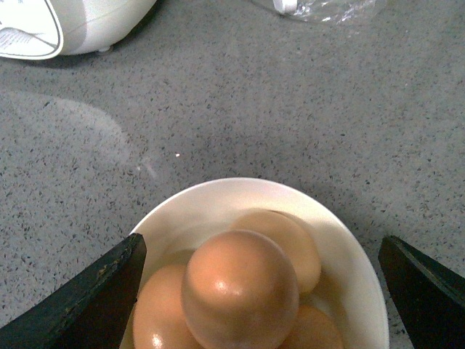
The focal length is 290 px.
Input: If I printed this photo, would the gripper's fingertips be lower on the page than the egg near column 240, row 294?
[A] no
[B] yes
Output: A
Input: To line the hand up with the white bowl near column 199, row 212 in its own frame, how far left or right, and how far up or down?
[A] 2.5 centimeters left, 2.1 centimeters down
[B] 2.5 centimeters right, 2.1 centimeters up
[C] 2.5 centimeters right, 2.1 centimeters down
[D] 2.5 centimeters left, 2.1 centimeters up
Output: A
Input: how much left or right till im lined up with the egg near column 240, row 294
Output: 0.6 centimeters left
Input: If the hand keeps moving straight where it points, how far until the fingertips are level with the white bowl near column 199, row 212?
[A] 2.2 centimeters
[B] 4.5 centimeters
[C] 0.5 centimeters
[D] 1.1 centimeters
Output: B
